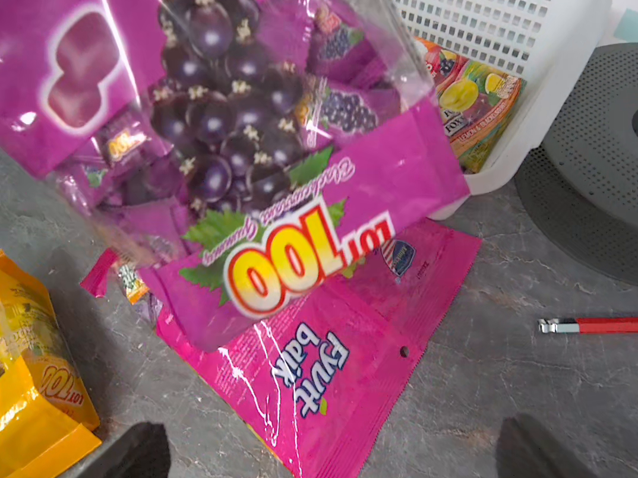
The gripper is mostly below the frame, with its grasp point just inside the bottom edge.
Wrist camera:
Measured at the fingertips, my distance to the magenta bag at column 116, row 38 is 13.6 cm.
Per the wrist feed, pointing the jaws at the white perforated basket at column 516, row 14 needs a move up.
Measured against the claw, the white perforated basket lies right.
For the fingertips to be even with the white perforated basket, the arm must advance 39.5 cm.
